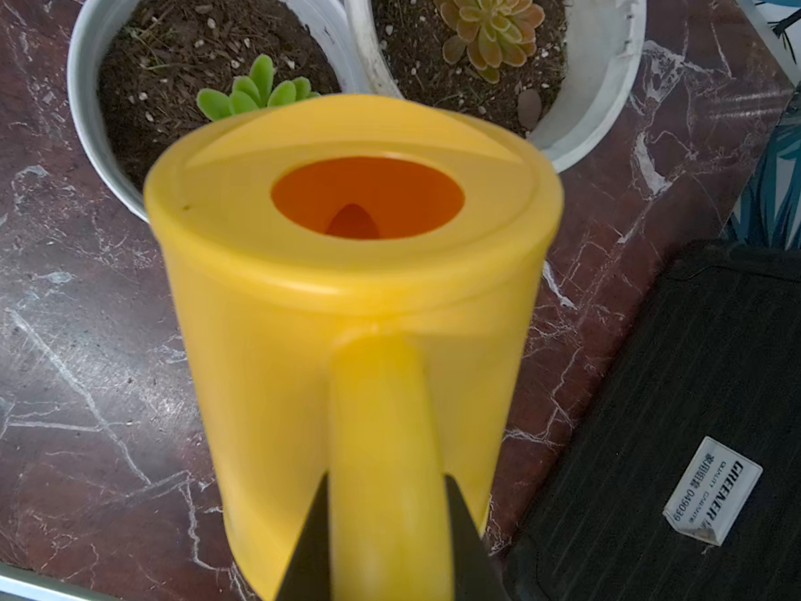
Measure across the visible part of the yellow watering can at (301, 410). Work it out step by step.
True size ~ 13.1 cm
Edge pixels: (258, 593), (377, 97)
Size in pixels = sqrt((377 - 258)**2 + (593 - 97)**2) = 510 px
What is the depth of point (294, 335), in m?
0.076
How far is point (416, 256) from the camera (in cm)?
7.6
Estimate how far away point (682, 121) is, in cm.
45.8
